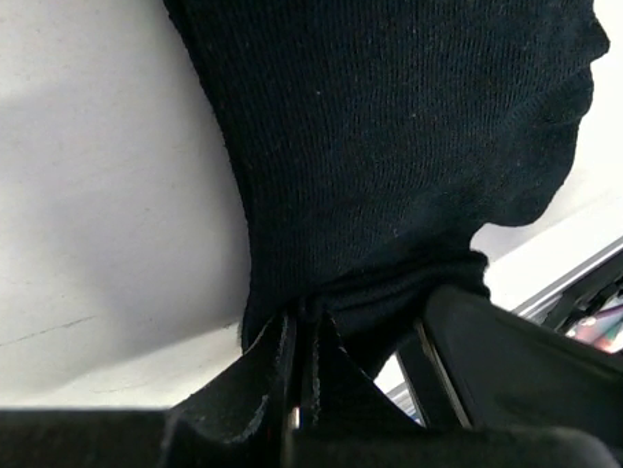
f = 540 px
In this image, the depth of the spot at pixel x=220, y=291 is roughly 129 millimetres.
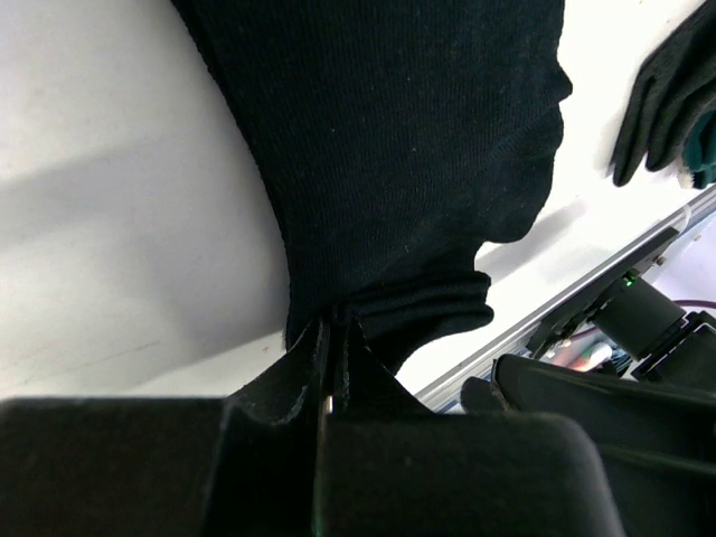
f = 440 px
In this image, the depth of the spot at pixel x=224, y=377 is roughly 145 millimetres.
